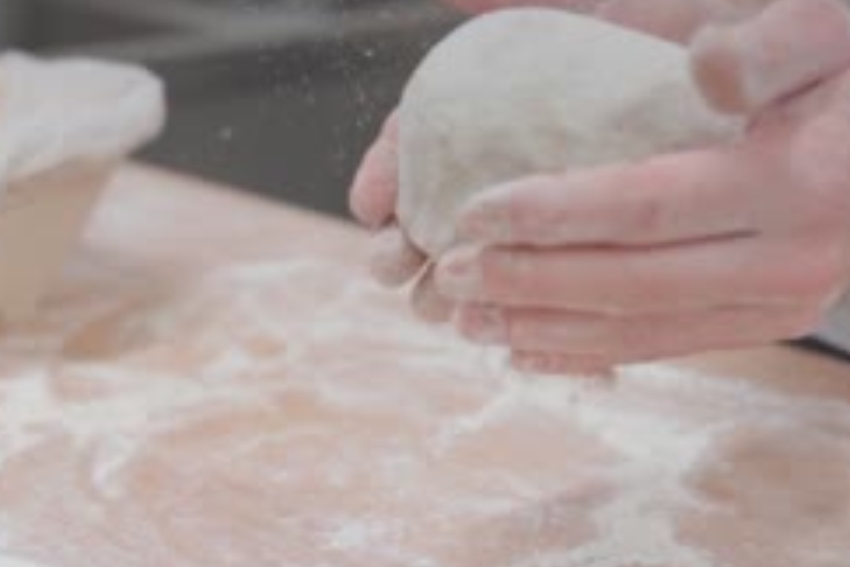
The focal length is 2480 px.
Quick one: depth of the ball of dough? 867 millimeters
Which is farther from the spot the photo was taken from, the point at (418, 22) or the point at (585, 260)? the point at (418, 22)
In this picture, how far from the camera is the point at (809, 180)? 801 millimeters
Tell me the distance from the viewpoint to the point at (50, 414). 1043 millimeters
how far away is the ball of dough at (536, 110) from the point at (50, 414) 280 millimeters
